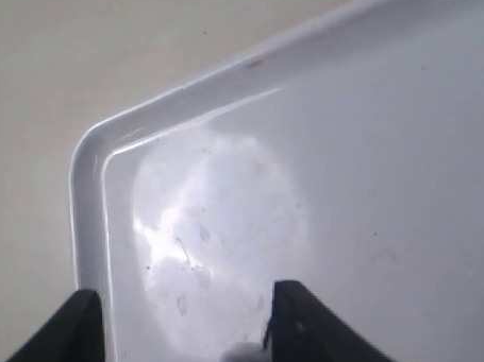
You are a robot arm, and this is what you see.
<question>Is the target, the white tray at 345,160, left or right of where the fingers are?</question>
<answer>right</answer>
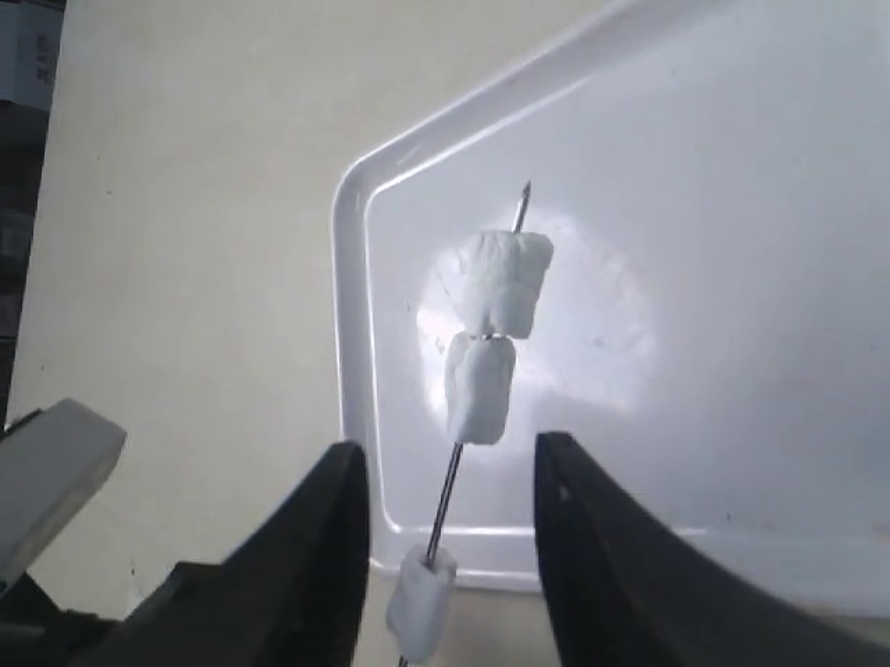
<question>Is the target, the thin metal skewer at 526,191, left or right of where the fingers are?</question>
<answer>right</answer>
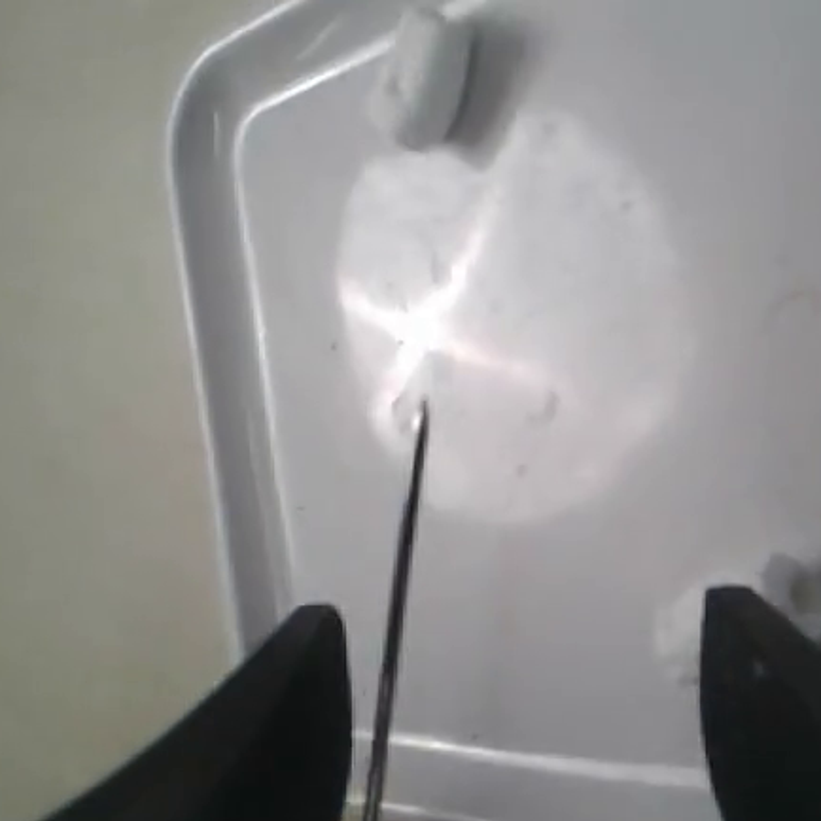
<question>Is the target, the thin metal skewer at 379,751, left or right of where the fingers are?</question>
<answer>left</answer>
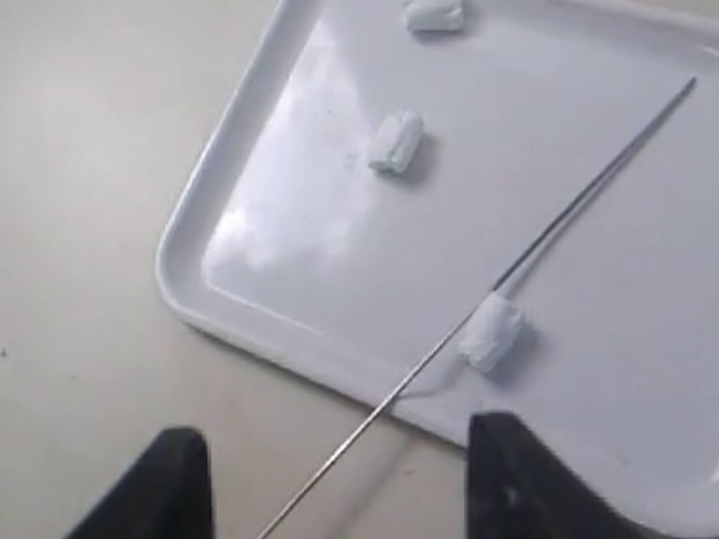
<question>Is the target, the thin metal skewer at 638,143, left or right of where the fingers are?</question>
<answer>right</answer>
